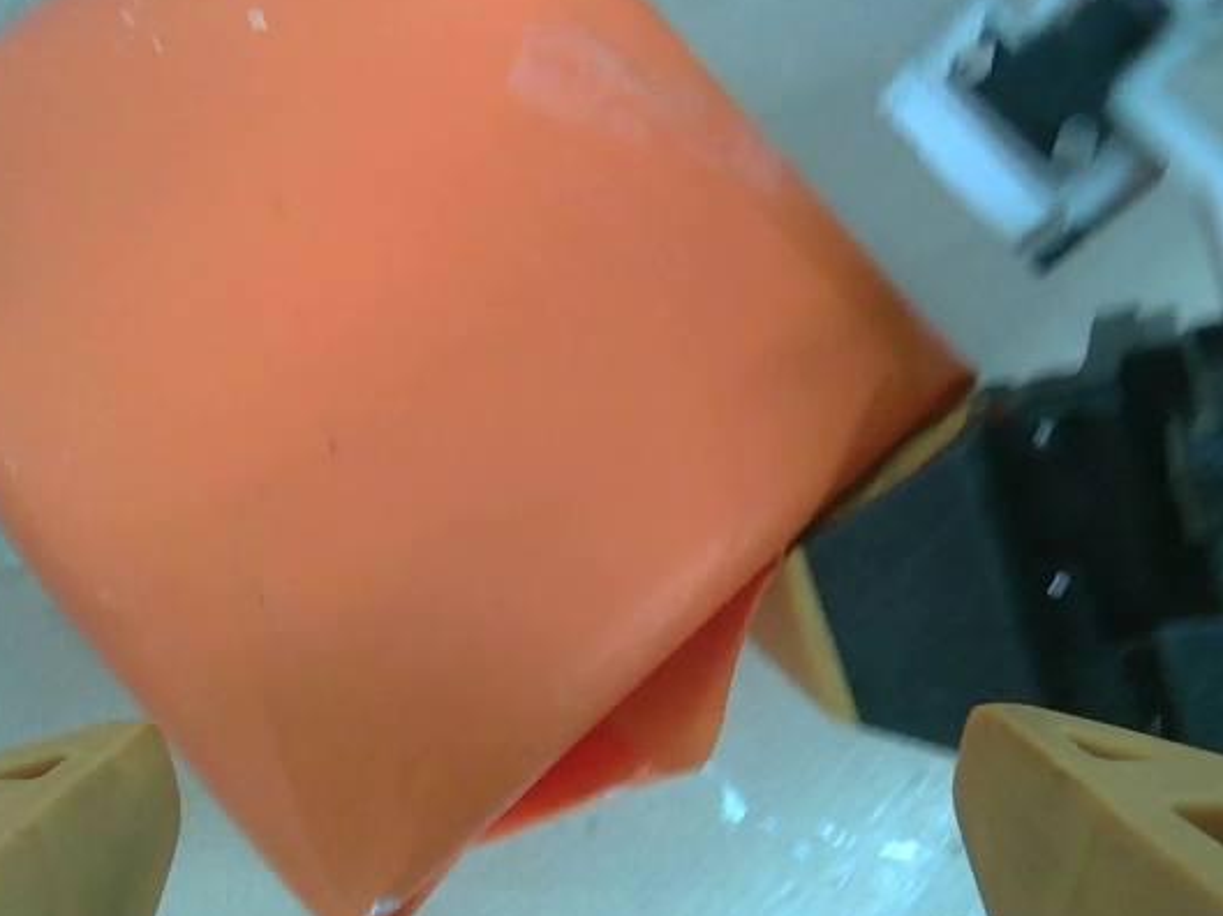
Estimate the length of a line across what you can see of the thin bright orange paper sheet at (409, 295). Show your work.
Actual size ≈ 15.3 cm
Opposite edges: (52, 588), (694, 62)
Apparent size = √((694 − 52)² + (588 − 62)²) = 830 px
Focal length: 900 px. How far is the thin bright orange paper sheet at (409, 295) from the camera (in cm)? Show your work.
Distance from the camera = focal length × actual size / apparent size = 900 × 15.3 / 830 = 16.6 cm
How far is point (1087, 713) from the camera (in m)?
0.147
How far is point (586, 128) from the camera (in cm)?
17.3
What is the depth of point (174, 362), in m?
0.148
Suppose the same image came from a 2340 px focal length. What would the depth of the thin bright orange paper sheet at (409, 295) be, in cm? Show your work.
Distance from the camera = focal length × actual size / apparent size = 2340 × 15.3 / 830 = 43.1 cm
